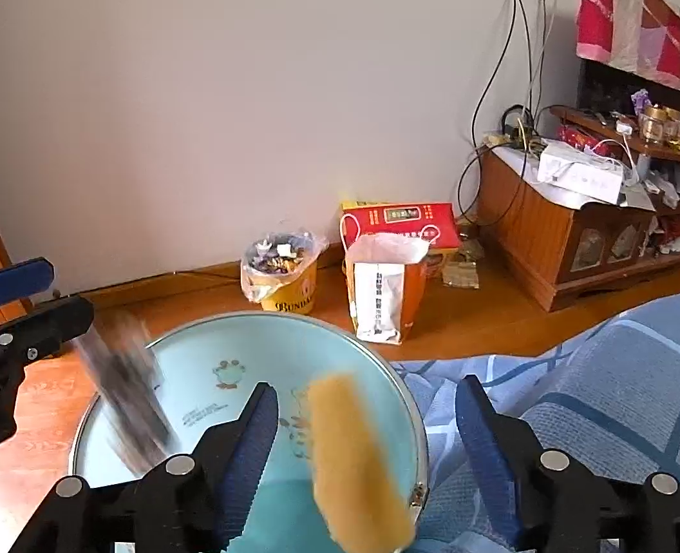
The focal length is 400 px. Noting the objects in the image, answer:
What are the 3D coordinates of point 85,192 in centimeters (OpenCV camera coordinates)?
(-81.8, -27.3, 106.9)

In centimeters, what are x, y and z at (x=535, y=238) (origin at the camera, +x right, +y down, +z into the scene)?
(60.2, -12.0, 112.2)

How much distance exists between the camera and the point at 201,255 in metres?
1.30

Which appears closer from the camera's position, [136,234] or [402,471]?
[402,471]

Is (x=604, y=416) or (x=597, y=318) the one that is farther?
(x=597, y=318)

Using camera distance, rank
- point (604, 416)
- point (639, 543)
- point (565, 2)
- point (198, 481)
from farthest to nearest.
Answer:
point (565, 2) > point (604, 416) > point (198, 481) > point (639, 543)

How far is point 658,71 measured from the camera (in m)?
1.02

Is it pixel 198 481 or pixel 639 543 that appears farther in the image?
pixel 198 481

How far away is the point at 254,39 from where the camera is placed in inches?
38.35

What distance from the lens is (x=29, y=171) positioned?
0.96 metres

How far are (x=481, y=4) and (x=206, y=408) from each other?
134.7 cm

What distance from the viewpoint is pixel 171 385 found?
28.8 cm

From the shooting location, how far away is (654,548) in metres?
0.04

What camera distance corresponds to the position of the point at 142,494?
0.07 meters

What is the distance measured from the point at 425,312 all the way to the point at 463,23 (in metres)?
0.95

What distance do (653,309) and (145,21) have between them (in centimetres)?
125.7

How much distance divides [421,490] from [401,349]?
911 mm

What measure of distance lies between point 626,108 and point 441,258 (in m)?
0.99

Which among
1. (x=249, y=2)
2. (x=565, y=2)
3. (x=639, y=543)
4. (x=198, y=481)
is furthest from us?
(x=565, y=2)

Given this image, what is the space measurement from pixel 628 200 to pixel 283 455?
1.07 metres

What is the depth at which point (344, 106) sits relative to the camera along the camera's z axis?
1.14 m

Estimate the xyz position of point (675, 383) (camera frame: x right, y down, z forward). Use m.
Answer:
(0.227, 0.071, 0.191)

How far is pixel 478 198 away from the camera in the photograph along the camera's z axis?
1.39 m
